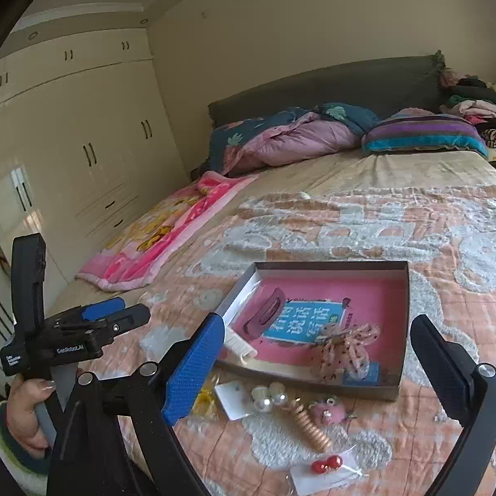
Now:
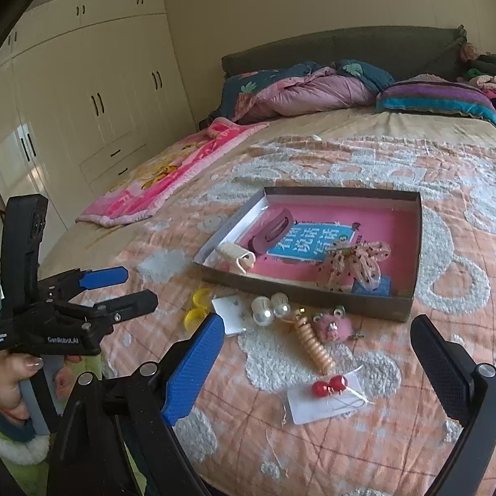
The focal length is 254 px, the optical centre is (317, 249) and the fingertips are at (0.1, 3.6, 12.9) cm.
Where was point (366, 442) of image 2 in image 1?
out of view
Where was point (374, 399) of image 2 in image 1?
[368, 471]
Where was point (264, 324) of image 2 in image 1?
[265, 411]
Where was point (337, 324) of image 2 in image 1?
[331, 411]
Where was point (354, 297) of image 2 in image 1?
[345, 387]
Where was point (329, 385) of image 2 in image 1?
[326, 464]
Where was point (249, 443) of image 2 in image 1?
out of view
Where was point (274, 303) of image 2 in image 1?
[272, 393]
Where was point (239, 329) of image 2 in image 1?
[242, 414]
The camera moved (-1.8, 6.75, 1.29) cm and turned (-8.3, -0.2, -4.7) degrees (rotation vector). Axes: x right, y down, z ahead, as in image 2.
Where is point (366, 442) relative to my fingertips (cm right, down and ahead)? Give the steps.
Same point in image 1: out of view, so can't triangulate
Depth ~ 17.2 cm
Right of the camera ~ 4.3 cm
Down from the camera ~ 16.9 cm
From the fingertips = (right, down, depth) - fingertips = (4.3, 16.9, 17.2) - (0.1, 3.6, 12.9) = (4.2, 13.3, 4.3) cm
Between the fingers? no
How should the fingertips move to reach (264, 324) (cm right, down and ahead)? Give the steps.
Same point in image 1: (265, 411)
Lens distortion: too large to triangulate
Depth ~ 26.7 cm
Right of the camera ~ -5.8 cm
Down from the camera ~ 8.3 cm
From the fingertips = (right, down, depth) - fingertips = (-5.8, 8.3, 26.7) - (0.1, 3.6, 12.9) = (-5.9, 4.7, 13.8) cm
Between the fingers? no
